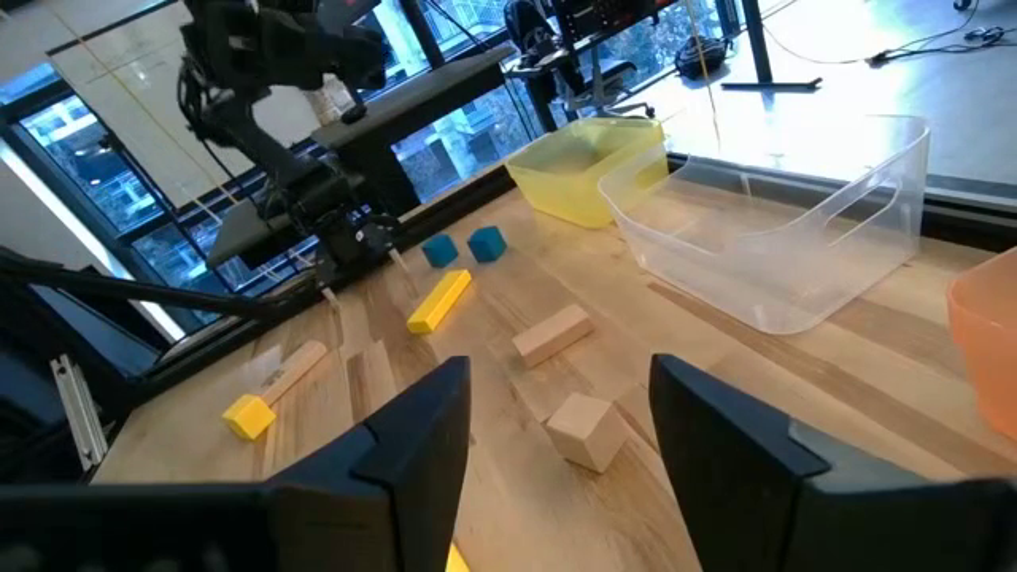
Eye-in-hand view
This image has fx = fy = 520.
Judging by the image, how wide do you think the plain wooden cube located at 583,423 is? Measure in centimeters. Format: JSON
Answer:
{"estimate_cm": 4.0}
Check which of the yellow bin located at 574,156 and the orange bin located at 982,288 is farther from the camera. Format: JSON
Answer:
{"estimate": "yellow bin"}
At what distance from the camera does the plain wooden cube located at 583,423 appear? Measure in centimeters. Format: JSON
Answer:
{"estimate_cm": 29.2}
